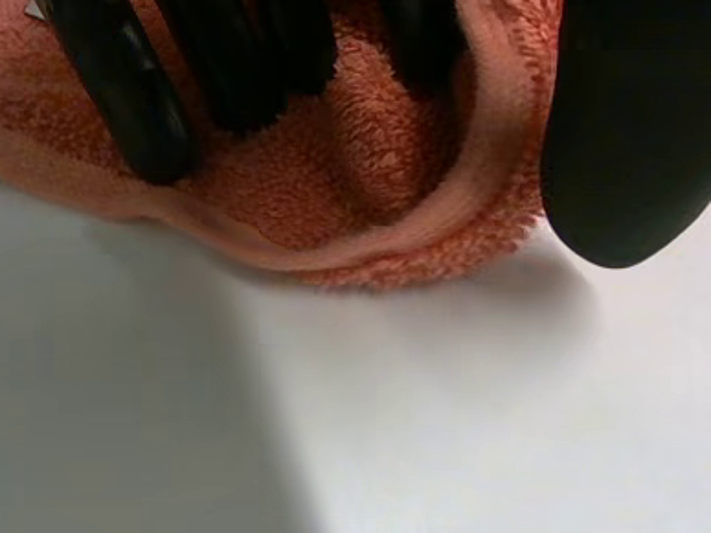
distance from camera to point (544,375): 29.0 cm.
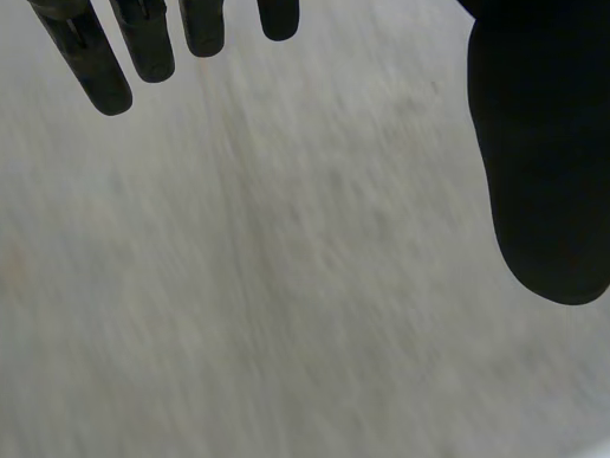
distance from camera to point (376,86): 71.1 cm.
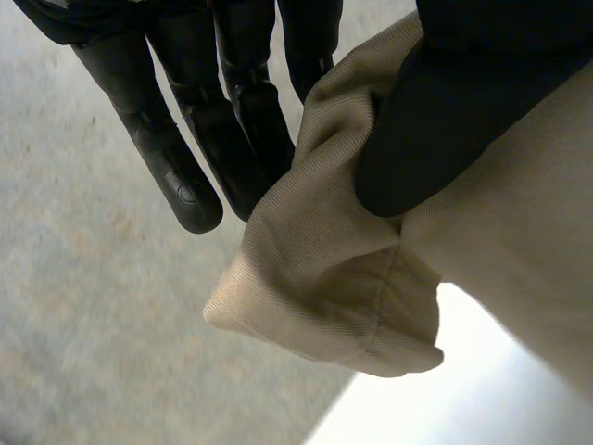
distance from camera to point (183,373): 52.3 cm.
